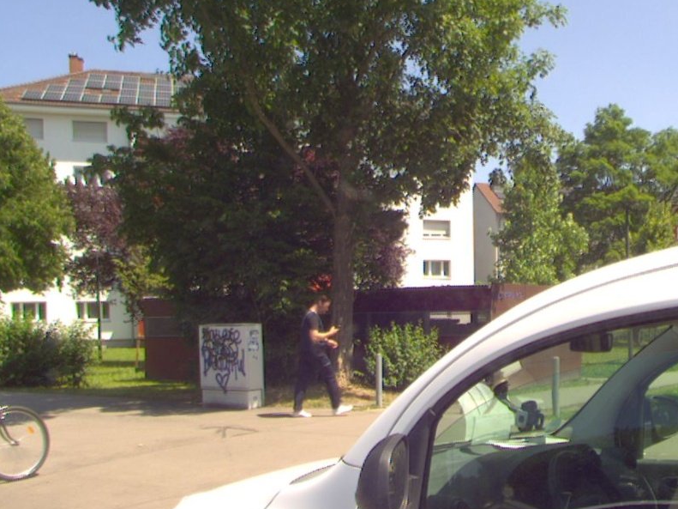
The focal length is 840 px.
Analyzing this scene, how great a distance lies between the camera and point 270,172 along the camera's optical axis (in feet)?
52.3

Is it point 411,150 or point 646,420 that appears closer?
point 646,420

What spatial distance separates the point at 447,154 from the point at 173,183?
5.42 m

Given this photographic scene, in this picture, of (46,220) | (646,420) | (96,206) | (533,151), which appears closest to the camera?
(646,420)

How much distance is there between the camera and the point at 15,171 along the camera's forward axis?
105 feet

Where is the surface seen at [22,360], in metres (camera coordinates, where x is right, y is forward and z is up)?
(-7.32, 20.61, -2.43)

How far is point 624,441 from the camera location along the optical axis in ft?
10.4

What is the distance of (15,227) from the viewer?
3225 cm

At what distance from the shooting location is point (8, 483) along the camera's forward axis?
850 cm

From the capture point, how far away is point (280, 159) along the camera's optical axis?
16.0 metres

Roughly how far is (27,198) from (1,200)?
2.70 feet

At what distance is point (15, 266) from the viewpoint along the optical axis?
30.5m

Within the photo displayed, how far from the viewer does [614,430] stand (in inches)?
127

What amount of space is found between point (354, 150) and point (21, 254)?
19.3 m

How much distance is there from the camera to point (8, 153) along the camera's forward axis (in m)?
31.5

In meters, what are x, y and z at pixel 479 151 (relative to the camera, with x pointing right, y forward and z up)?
(2.73, 16.14, 1.90)

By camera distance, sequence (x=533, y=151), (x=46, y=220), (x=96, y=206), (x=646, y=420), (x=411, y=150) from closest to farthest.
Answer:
(x=646, y=420) < (x=411, y=150) < (x=533, y=151) < (x=46, y=220) < (x=96, y=206)

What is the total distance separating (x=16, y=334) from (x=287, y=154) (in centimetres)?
841

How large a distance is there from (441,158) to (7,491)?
905 centimetres

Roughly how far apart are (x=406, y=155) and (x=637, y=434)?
1281 cm

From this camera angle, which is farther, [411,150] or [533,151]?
[533,151]

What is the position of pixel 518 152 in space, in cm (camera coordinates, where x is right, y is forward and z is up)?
(399, 1845, 216)
